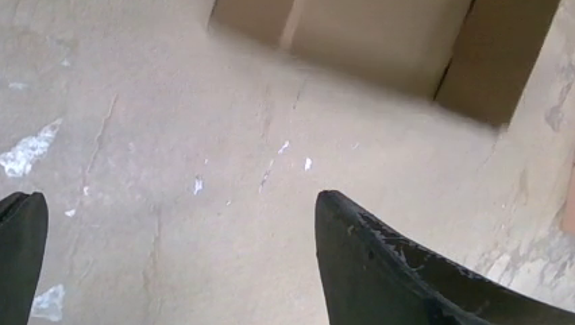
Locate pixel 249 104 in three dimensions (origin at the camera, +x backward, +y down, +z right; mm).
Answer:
(-286, -29, -20)

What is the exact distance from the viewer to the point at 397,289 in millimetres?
92

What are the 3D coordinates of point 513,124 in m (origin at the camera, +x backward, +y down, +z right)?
(-0.459, -0.030, 0.167)

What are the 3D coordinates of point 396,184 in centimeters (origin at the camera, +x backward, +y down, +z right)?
(-38.4, 1.3, 6.7)

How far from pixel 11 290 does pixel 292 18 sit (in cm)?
15.0

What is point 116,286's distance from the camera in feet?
0.874

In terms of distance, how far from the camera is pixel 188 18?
0.249 m

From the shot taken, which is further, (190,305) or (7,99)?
(190,305)

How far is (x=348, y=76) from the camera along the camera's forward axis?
0.328m

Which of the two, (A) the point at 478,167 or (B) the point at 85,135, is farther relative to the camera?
(A) the point at 478,167

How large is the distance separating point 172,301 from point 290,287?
0.081 metres

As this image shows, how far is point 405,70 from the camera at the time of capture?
35.8 cm

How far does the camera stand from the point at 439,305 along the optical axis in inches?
3.23

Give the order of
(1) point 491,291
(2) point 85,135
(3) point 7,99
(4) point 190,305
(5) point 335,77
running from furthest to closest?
1. (5) point 335,77
2. (4) point 190,305
3. (2) point 85,135
4. (3) point 7,99
5. (1) point 491,291

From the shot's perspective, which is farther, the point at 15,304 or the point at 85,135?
the point at 85,135

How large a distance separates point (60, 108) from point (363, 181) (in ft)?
0.647

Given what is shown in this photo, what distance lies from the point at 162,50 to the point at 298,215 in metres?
0.131

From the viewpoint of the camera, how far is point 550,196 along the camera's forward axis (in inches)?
20.99

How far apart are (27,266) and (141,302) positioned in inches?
6.12

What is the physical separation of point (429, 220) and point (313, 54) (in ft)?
0.564

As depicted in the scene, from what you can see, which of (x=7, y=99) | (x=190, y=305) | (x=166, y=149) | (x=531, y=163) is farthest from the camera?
(x=531, y=163)

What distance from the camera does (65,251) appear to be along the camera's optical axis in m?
0.243

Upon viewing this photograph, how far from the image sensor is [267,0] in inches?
9.25
